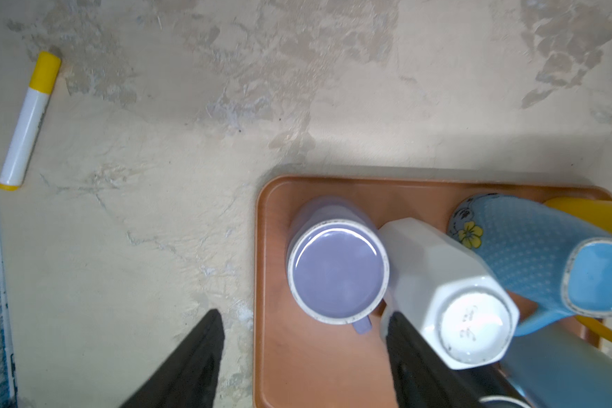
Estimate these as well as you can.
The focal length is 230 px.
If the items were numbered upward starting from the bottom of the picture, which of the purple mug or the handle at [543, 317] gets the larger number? The purple mug.
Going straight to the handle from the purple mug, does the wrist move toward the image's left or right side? Right.
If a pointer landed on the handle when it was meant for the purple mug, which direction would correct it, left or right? Left.
